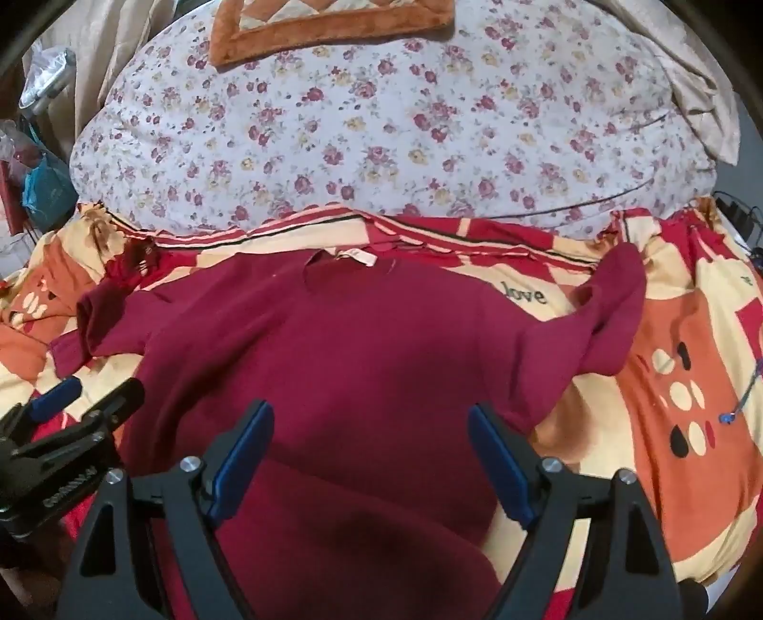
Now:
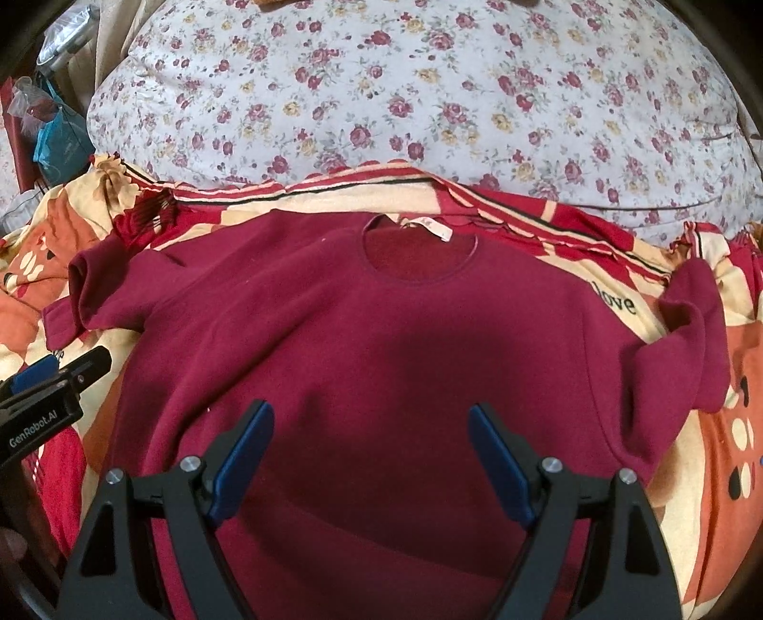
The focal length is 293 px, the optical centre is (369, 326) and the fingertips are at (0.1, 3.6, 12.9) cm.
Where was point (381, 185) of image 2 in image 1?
[321, 224]
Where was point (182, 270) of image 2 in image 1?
[169, 305]
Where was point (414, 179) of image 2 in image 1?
[347, 216]
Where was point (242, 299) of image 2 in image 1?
[216, 325]
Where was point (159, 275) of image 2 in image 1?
[150, 310]
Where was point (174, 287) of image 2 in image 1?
[164, 319]
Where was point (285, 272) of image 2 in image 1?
[248, 302]
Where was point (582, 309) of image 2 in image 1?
[479, 307]
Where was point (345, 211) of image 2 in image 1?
[293, 250]
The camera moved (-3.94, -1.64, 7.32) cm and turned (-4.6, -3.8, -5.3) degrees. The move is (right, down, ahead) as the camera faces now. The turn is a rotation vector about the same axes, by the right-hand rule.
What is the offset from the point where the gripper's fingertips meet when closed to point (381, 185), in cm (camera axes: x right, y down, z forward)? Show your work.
In image 1: (321, 224)
Lens distortion: too large to triangulate
Depth ≈ 30.4 cm
Right of the camera ≈ 1.4 cm
Down from the camera ≈ -15.9 cm
Offset = (right, down, depth) - fingertips = (1.4, -15.9, 30.4) - (0.1, 3.6, 12.9) = (1.3, -19.5, 17.5) cm
Is that point where the fingertips would close? no
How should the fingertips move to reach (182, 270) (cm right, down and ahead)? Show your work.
In image 1: (169, 305)
Lens distortion: too large to triangulate
Depth ≈ 22.4 cm
Right of the camera ≈ -17.0 cm
Down from the camera ≈ -5.1 cm
Offset = (right, down, depth) - fingertips = (-17.0, -5.1, 22.4) - (0.1, 3.6, 12.9) = (-17.1, -8.7, 9.5) cm
Is that point where the fingertips would close? no
